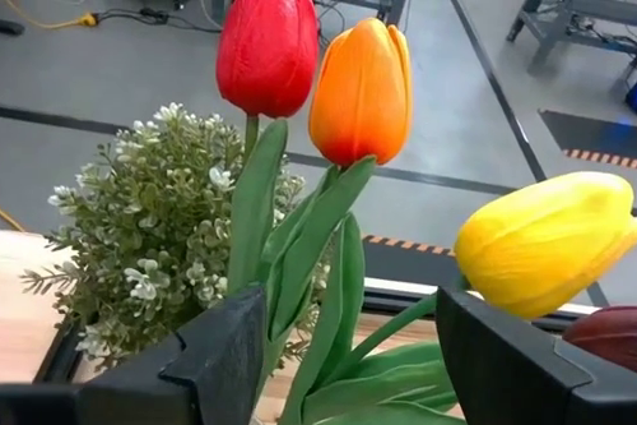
If the end effector travels 9 cm straight along where it's pointed, does it stop short of the green stem at x=254, y=121? Format: JSON

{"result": false}

Please give the horizontal and the vertical move that line up the jaws with the green stem at x=254, y=121. Measure in centimetres. Format: JSON Use signs: + is right and up.

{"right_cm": -3.4, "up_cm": 4.2}

Tell me how the hand must move, in its own frame, to be at the yellow tulip at x=551, y=235. Measure in centimetres. Format: JSON Count right and up and forward as positive.

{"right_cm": 4.6, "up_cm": 2.1, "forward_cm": -0.2}

